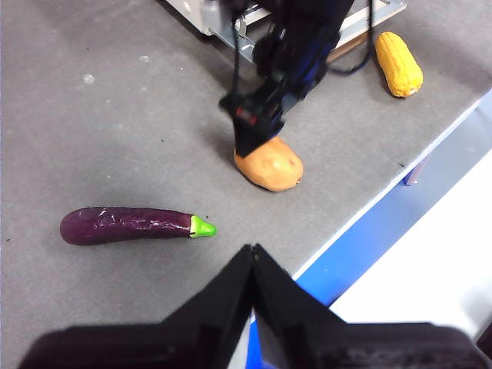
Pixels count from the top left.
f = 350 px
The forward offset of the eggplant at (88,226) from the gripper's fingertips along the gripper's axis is 23 cm.
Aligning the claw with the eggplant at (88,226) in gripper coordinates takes 18 cm to the left and 10 cm down.
